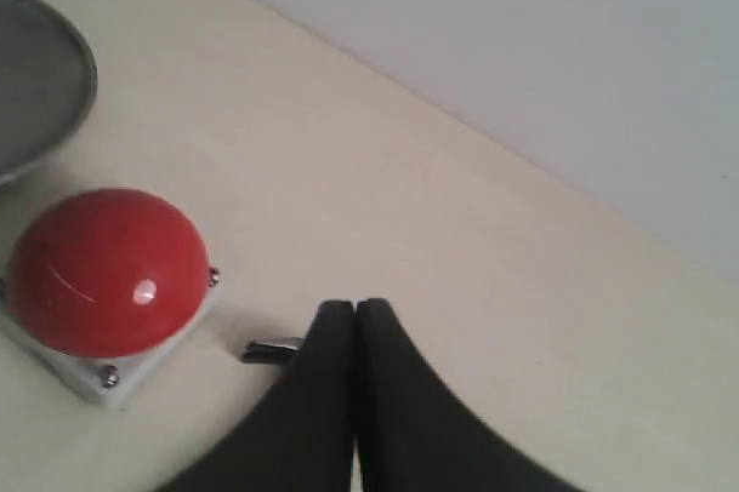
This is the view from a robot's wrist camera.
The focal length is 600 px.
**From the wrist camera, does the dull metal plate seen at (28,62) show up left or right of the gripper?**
Left.

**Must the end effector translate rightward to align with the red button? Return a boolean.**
False

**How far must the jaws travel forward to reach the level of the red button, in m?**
~0.141 metres.

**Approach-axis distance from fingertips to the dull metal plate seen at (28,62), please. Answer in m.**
~0.332 metres.

